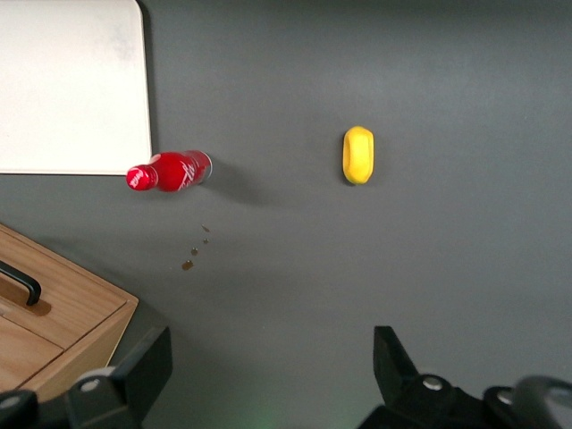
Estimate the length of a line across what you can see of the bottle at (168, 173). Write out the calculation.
Physical span: about 5.1 cm
Edge pixels: (167, 152), (170, 191)
Apparent span = sqrt((170 - 167)^2 + (191 - 152)^2) = 39 px
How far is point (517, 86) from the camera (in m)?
0.498
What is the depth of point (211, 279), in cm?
58.2
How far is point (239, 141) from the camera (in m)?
0.533
